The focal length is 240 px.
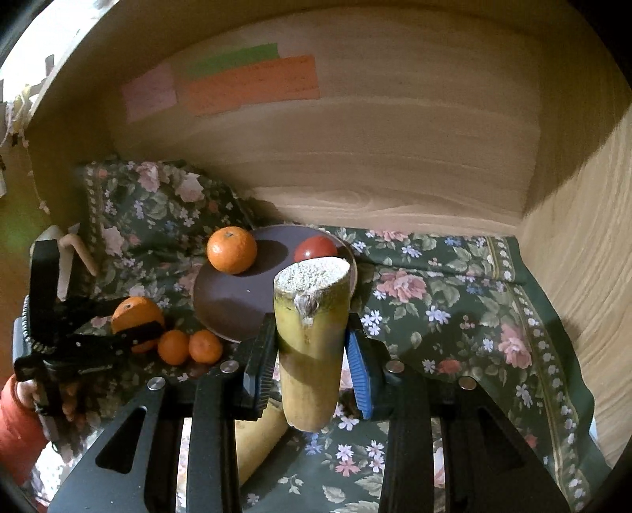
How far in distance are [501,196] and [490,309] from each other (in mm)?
168

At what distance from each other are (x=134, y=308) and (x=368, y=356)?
240 mm

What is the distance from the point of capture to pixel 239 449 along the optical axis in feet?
0.40

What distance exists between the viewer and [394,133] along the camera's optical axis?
0.27m

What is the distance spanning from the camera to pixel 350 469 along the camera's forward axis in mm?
127

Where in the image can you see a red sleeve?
[20,414]

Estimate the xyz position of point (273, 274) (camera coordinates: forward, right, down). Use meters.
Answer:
(0.299, -0.045, 0.015)

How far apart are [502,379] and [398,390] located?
19.6cm

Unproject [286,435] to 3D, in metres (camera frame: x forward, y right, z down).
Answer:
(0.155, -0.018, 0.135)

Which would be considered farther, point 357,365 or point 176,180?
point 176,180

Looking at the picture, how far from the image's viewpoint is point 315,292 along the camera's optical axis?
0.308 feet

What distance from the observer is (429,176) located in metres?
0.29

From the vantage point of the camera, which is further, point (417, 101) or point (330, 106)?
point (330, 106)

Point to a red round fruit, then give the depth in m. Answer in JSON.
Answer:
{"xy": [316, 247], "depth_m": 0.262}

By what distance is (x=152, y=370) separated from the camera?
7.89 inches

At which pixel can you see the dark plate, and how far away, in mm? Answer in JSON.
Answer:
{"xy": [221, 304], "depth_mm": 263}

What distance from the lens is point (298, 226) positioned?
348 millimetres

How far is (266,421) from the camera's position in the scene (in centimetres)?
14.0

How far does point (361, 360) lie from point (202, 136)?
39.7 centimetres

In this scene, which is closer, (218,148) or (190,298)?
(190,298)
